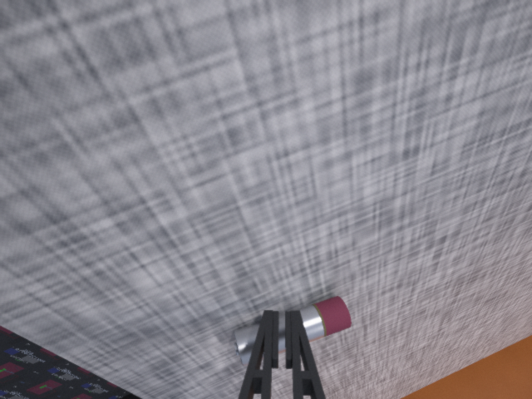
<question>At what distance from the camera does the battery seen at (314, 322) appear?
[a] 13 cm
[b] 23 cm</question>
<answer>[a]</answer>
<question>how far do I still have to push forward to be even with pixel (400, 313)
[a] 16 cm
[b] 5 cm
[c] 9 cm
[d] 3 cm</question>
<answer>[b]</answer>
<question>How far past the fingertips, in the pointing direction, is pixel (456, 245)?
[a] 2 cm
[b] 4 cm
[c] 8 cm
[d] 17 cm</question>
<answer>[b]</answer>
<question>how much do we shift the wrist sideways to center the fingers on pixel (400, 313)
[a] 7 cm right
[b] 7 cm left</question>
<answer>[a]</answer>
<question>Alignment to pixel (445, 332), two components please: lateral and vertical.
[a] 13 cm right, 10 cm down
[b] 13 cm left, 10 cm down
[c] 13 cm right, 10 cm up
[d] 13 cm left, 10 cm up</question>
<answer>[a]</answer>
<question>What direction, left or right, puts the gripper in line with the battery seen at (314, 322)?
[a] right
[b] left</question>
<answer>[a]</answer>
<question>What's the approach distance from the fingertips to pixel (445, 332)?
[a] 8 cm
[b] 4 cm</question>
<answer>[a]</answer>
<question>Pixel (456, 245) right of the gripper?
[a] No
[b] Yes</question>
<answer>[b]</answer>
